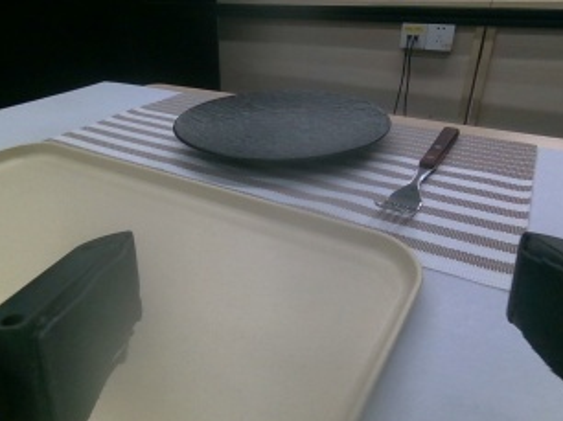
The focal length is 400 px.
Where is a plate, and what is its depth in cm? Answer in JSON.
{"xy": [276, 124], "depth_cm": 41.7}
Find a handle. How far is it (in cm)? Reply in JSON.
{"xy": [436, 151], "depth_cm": 34.1}
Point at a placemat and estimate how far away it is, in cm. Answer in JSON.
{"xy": [464, 230], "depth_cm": 25.3}
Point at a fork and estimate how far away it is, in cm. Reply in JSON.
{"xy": [405, 201], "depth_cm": 28.5}
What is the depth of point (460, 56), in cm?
132.3
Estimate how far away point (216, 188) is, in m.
0.28
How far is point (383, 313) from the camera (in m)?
0.19
